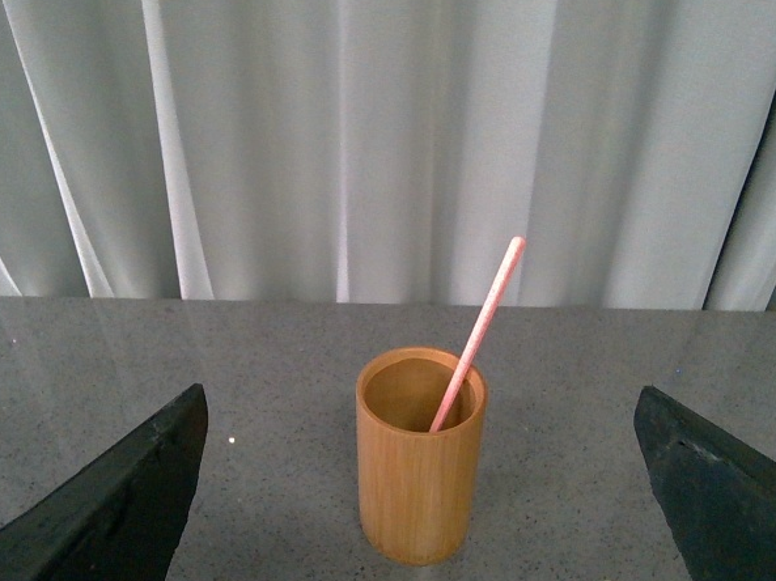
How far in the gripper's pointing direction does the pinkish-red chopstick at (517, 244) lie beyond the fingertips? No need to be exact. around 20 centimetres
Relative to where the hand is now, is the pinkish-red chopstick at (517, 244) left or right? right
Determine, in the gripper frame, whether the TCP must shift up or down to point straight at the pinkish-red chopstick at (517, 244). down
